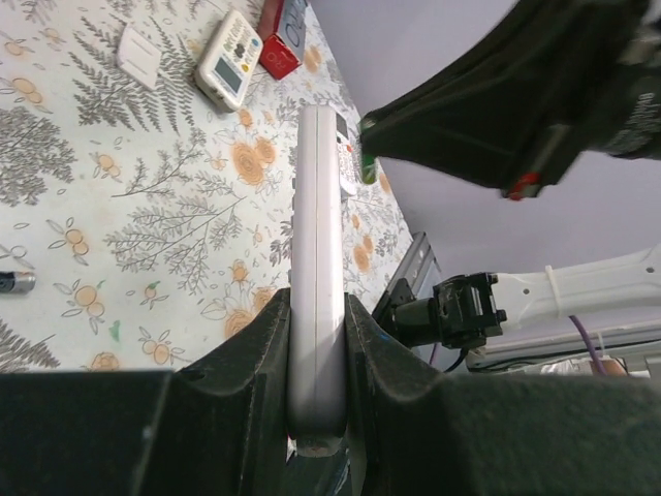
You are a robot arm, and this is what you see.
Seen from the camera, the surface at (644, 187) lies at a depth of 63.5 centimetres.
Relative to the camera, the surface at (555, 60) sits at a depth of 16.6 centimetres.
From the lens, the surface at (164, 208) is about 30.2 centimetres away.
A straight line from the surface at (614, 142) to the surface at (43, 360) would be 30.7 centimetres long.
